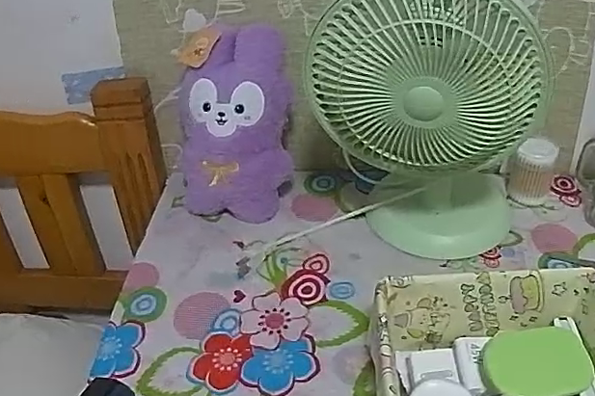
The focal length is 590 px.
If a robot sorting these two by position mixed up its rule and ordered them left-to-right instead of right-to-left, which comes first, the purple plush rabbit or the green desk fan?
the purple plush rabbit
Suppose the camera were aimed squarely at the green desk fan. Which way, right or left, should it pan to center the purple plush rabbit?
left
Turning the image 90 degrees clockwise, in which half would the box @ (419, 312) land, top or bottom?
bottom
